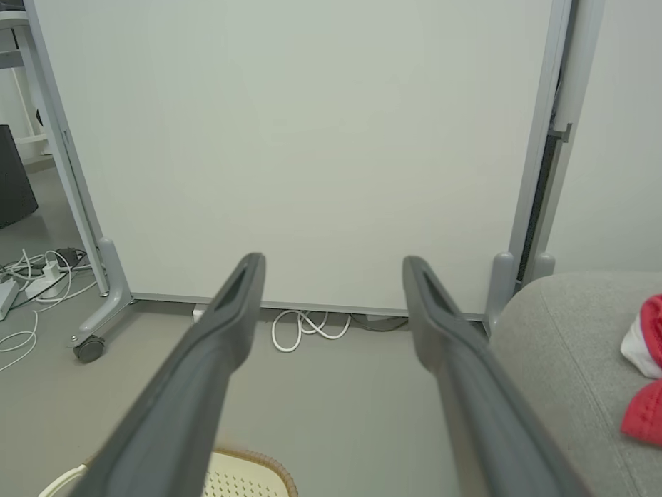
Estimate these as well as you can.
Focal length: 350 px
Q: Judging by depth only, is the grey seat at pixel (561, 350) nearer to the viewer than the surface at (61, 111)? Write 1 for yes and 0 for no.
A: 1
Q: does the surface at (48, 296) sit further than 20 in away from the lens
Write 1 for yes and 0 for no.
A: 1
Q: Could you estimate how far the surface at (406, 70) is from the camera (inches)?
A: 23.9 in
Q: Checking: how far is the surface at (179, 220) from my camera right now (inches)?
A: 32.6 in
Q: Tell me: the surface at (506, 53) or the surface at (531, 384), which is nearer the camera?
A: the surface at (531, 384)
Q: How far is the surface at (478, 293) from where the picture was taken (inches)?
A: 30.7 in
